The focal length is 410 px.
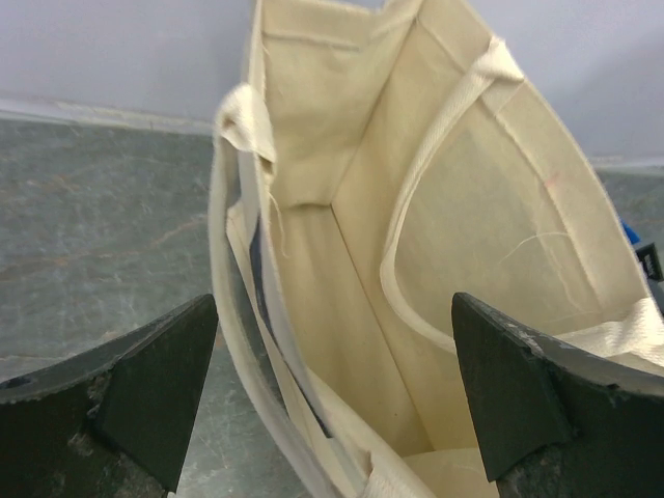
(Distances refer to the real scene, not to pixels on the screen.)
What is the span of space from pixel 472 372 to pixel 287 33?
209 mm

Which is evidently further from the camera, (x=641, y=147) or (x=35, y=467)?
(x=641, y=147)

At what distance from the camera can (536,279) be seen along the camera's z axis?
0.27 m

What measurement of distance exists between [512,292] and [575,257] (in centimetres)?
6.0

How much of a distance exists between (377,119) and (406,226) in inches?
3.99

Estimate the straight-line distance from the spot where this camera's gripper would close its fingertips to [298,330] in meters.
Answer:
0.31

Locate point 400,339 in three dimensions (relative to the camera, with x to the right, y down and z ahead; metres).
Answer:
(0.071, 0.103, 0.456)

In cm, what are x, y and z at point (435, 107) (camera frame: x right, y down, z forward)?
(7.3, -10.6, 30.3)

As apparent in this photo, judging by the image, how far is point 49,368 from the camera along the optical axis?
0.09 m

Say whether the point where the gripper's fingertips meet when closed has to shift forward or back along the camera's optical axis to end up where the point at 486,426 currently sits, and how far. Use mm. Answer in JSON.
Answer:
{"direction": "back", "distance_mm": 34}

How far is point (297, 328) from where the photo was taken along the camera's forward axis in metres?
0.45

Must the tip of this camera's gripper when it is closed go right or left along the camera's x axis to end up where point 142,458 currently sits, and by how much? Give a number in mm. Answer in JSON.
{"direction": "left", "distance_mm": 43}

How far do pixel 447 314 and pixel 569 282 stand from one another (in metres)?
0.11

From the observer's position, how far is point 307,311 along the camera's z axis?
18.19 inches

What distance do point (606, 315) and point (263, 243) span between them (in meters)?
0.20

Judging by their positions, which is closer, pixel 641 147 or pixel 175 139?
pixel 175 139

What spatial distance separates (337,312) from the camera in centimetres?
46.8

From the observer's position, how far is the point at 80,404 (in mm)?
71

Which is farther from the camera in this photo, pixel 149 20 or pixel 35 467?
pixel 149 20

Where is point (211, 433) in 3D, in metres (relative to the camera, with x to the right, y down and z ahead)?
(-0.123, 0.180, 0.390)

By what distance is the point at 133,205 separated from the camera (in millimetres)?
460

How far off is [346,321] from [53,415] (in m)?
0.41

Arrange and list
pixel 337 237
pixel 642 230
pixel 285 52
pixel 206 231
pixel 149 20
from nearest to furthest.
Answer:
pixel 285 52 < pixel 149 20 < pixel 206 231 < pixel 337 237 < pixel 642 230

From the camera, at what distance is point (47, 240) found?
16.61 inches

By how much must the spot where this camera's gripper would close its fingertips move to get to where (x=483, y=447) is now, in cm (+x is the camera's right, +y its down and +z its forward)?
(4.5, 3.9, -3.2)

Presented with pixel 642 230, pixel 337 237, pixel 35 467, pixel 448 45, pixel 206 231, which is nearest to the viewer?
pixel 35 467

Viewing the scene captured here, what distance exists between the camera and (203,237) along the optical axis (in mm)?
467
